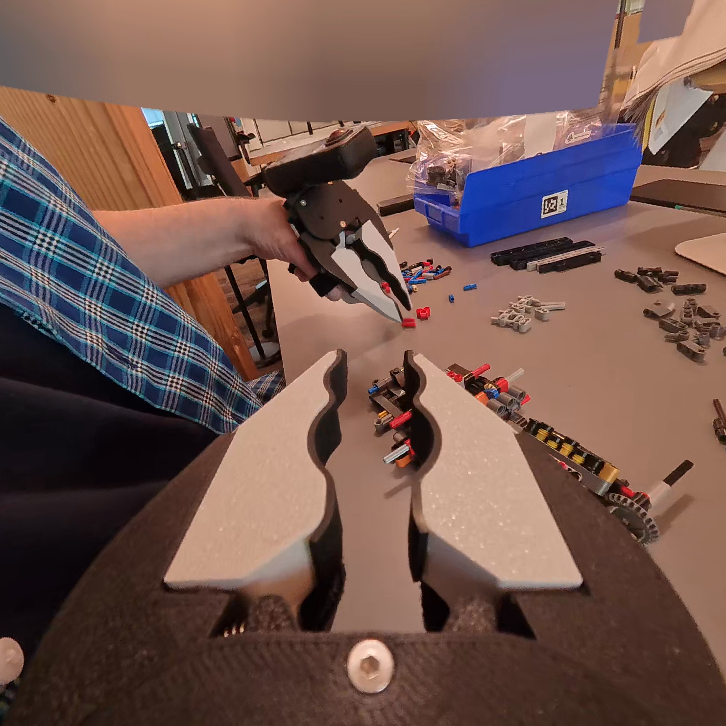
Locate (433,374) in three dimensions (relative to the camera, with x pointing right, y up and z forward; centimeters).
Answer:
(2.2, -0.4, 11.7)

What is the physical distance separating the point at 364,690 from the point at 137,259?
422 mm

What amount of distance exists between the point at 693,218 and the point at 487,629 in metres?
0.666

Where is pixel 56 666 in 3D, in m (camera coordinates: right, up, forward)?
(-0.041, -0.041, 0.051)

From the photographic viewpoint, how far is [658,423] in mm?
249

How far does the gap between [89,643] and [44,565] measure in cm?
15.6

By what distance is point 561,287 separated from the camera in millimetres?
438

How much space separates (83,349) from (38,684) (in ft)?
0.722

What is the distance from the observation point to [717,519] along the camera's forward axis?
18.9 cm

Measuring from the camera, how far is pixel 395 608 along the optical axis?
18.8 cm

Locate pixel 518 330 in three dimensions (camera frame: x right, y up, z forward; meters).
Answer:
(0.152, 0.029, 0.381)

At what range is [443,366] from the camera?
0.359 meters

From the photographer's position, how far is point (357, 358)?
403 millimetres

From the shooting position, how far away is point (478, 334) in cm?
39.3

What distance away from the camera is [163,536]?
0.068 meters

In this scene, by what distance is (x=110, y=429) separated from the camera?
0.721ft

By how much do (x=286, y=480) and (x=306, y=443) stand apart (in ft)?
0.038

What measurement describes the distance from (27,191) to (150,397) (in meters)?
0.135
